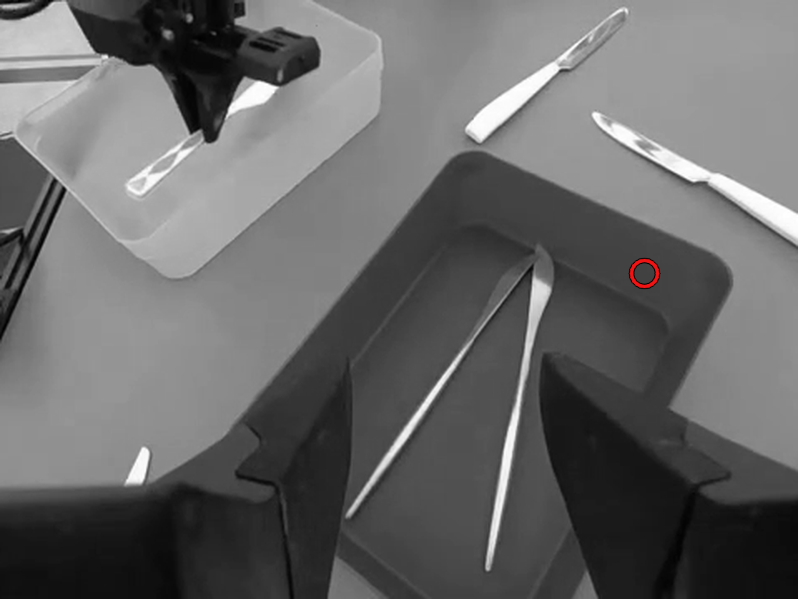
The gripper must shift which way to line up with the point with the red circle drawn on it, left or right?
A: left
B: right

B

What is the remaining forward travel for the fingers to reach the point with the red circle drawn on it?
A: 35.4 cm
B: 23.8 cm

B

